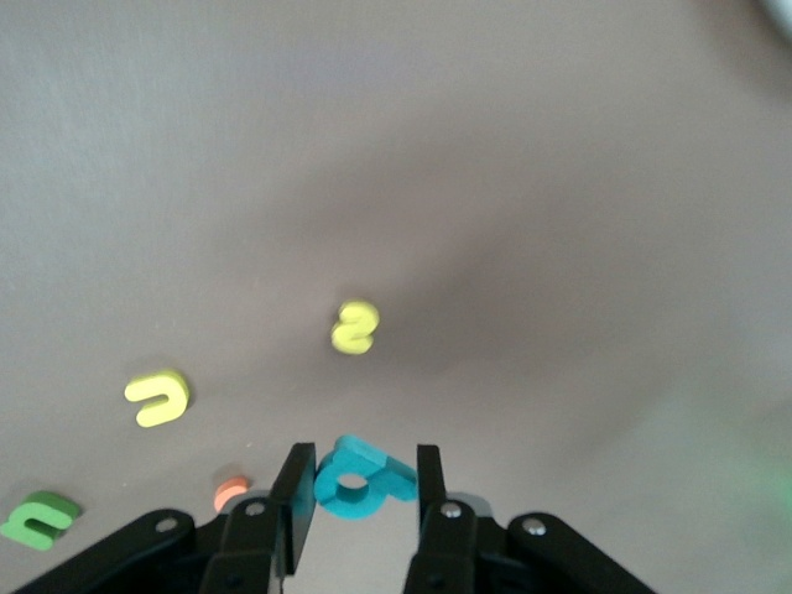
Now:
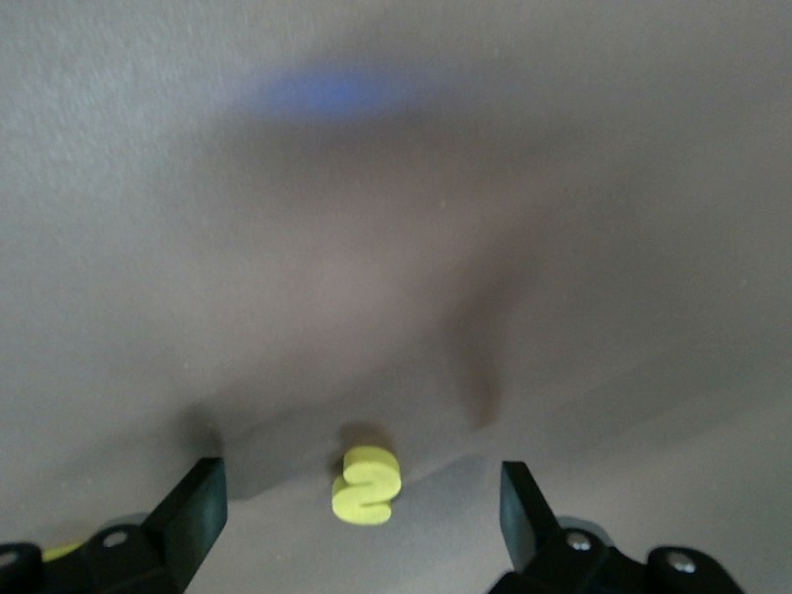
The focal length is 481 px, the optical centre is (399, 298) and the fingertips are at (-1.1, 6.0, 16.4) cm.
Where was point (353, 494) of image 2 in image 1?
[345, 330]
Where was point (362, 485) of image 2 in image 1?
[350, 323]
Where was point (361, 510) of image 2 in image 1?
[351, 342]
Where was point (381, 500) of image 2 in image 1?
[363, 335]
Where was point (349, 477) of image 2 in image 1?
[343, 317]
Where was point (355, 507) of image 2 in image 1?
[347, 340]
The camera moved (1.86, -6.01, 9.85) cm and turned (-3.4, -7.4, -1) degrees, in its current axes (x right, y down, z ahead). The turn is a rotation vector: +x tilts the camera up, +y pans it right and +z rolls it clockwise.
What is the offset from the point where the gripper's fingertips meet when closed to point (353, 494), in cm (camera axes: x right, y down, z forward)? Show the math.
Match in image 1: (345, 330)
Lens distortion: small
With the camera's turn undone = (345, 330) rotated by (3.4, 7.4, 1) degrees = (407, 301)
Shift in y = 301 - 494 = -193 px
Pixels from centre = 301 - 298 = 3 px
Depth = (focal length * move down - pixels from centre * move ahead) / shift = (481 * (-6.01) - 3 * 9.85) / (-193) = (-2890.81 - 29.55) / (-193) = -2920.36 / (-193) = 15.1 cm
Right of the camera = (x - centre x) * depth / focal length = (353 - 399) * 15.1 / 481 = -1.4 cm
Down from the camera = (y - centre y) * depth / focal length = (494 - 298) * 15.1 / 481 = 6.2 cm
Offset = (right, down, depth) - fingertips = (-1.4, 6.2, 15.1) - (-1.1, 6.0, 16.4) = (-0.3, 0.2, -1.3) cm
Would closing now pinch that exact spot? yes
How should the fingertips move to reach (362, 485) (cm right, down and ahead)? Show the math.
Match in image 1: (350, 323)
Lens distortion: small
With the camera's turn undone = (350, 323) rotated by (3.4, 7.4, 1) degrees = (412, 294)
Shift in y = 294 - 485 = -191 px
Pixels from centre = 294 - 298 = -4 px
Depth = (focal length * move down - pixels from centre * move ahead) / shift = (481 * (-6.01) - (-4) * 9.85) / (-191) = (-2890.81 - (-39.4)) / (-191) = -2851.41 / (-191) = 14.9 cm
Right of the camera = (x - centre x) * depth / focal length = (362 - 399) * 14.9 / 481 = -1.1 cm
Down from the camera = (y - centre y) * depth / focal length = (485 - 298) * 14.9 / 481 = 5.8 cm
Offset = (right, down, depth) - fingertips = (-1.1, 5.8, 14.9) - (-1.1, 6.0, 16.4) = (0.0, -0.2, -1.5) cm
Would closing now pinch that exact spot? yes
